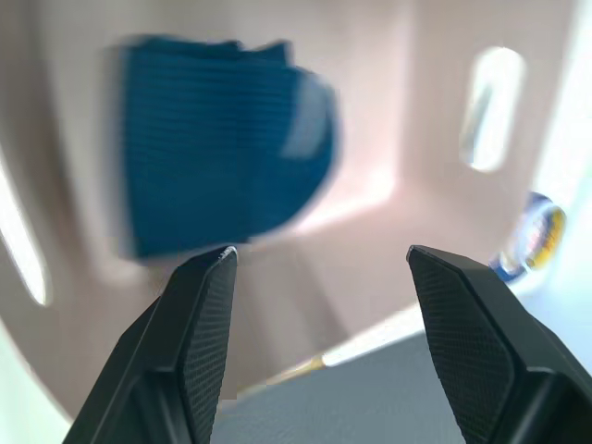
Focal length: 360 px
the spot at pixel x=333, y=222 depth beyond the spot at pixel x=487, y=319 (centimetres) = 15.6
the spot at pixel x=209, y=371 depth value (centimetres) = 7.2
camera-to-spot at pixel x=191, y=299 distance (centimetres) = 6.9
depth of the spot at pixel x=203, y=284 (centimetres) = 7.2
